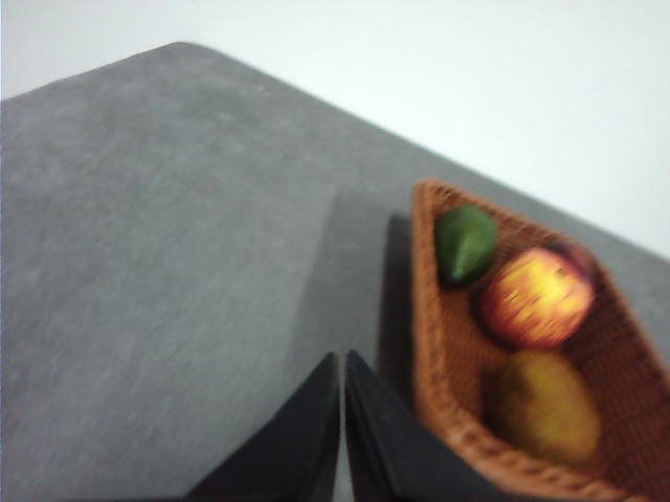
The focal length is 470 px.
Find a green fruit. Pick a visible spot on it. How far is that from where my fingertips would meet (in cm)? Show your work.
Where the fingertips would meet: pixel (346, 365), depth ≈ 12.3 cm
Green fruit: pixel (466, 243), depth ≈ 37.7 cm
Ahead = object depth - fingertip depth = 37.7 - 12.3 = 25.4 cm
Right of the fingertips ≈ 9.7 cm
Down from the fingertips ≈ -3.6 cm
Distance = sqrt(ahead^2 + right^2 + down^2) = sqrt(25.4^2 + 9.7^2 + (-3.6)^2) = 27.4 cm
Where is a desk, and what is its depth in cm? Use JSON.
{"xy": [157, 261], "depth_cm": 30.2}
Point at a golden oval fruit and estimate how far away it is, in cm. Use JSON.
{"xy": [544, 408], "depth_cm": 26.3}
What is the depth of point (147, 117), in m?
0.449
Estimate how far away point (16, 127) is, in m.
0.354
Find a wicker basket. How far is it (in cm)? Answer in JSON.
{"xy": [431, 314], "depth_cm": 27.2}
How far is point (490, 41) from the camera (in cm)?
64.0
